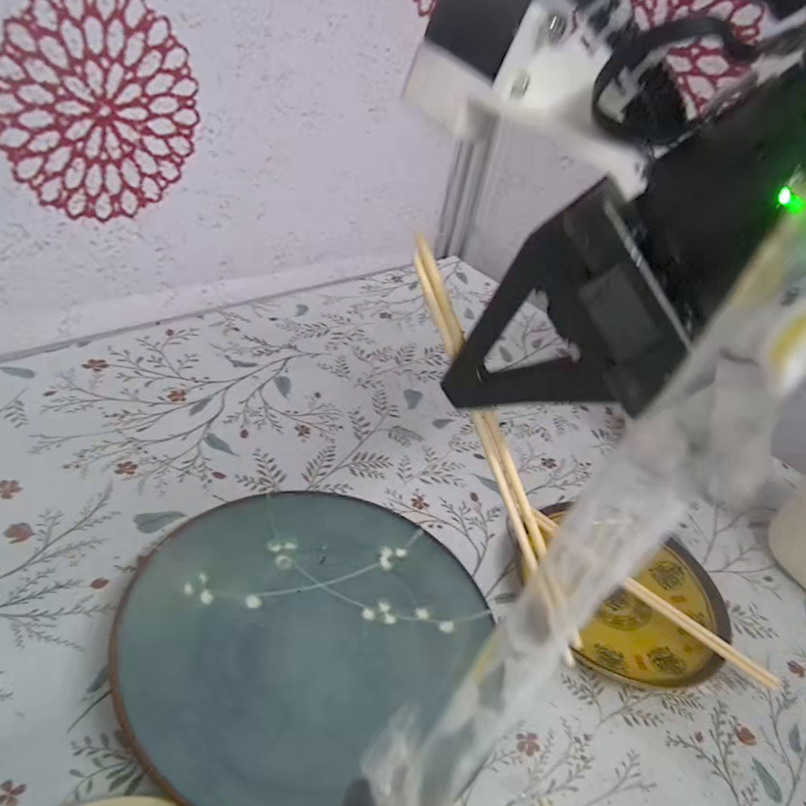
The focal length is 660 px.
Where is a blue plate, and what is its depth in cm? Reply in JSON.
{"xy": [299, 617], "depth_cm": 38.2}
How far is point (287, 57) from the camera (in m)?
0.611
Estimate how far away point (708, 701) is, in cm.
41.9
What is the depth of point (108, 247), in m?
0.579
